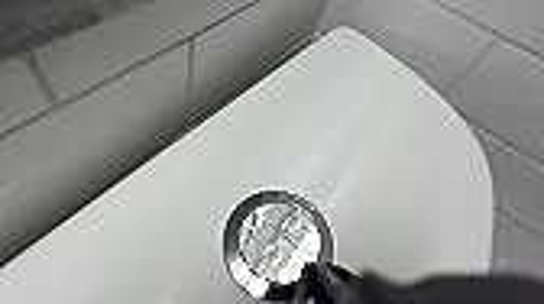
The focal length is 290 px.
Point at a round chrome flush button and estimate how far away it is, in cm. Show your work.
Location: (276, 237)
Opposite edges: (234, 279), (312, 206)
Apparent size = √((312 - 234)² + (279 - 206)²) = 107 px
Real size ≈ 6.1 cm
Distance = focal length × real size / apparent size = 290 × 6.1 / 107 = 16.5 cm
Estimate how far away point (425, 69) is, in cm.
31.2
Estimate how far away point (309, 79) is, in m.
0.253
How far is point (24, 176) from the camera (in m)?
0.131
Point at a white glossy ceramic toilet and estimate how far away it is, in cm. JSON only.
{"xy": [341, 134], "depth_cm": 22.4}
